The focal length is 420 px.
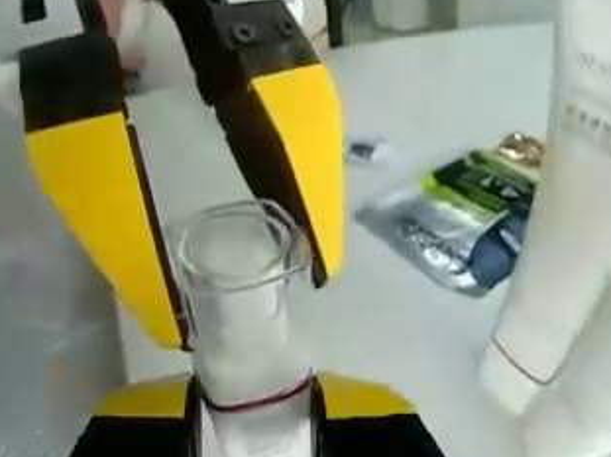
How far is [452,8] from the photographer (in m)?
2.87

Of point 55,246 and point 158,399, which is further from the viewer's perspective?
point 55,246

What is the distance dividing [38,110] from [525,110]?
51.4cm

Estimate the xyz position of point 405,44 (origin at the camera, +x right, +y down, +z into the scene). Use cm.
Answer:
(18.9, -32.9, 68.9)

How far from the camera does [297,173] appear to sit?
0.291 feet

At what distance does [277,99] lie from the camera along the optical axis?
8.8 centimetres

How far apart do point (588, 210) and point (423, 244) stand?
16.5 centimetres

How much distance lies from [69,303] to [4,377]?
0.07 meters

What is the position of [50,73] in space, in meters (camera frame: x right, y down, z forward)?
(-0.051, -0.031, 0.068)

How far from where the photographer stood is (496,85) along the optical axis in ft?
1.69

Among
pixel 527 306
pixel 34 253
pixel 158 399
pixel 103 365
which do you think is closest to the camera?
pixel 158 399

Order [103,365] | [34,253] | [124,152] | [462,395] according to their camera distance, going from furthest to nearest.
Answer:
1. [34,253]
2. [103,365]
3. [462,395]
4. [124,152]

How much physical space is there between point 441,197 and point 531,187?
0.09 metres

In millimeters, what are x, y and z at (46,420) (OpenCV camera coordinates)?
(-141, 113, 183)

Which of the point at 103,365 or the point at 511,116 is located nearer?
the point at 103,365

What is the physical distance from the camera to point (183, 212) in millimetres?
328

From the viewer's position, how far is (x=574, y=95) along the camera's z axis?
0.348ft

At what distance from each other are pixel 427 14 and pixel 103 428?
3974 mm

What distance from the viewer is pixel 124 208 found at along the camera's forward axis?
0.237ft

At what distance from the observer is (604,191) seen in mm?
107

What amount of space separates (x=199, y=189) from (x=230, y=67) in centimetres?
27.7

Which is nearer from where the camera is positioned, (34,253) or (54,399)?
(54,399)

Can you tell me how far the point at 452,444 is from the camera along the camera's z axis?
0.556ft
